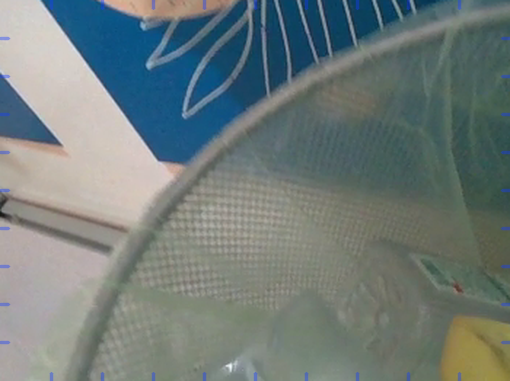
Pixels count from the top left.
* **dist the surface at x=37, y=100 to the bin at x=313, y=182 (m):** 0.327
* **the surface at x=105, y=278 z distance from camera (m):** 0.187
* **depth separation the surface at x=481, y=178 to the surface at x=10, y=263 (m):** 0.399
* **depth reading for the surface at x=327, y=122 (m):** 0.221
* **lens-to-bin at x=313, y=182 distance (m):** 0.232
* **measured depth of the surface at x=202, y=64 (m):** 0.331
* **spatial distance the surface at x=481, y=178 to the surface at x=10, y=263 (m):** 0.558
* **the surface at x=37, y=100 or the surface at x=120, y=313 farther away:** surface at x=37, y=100
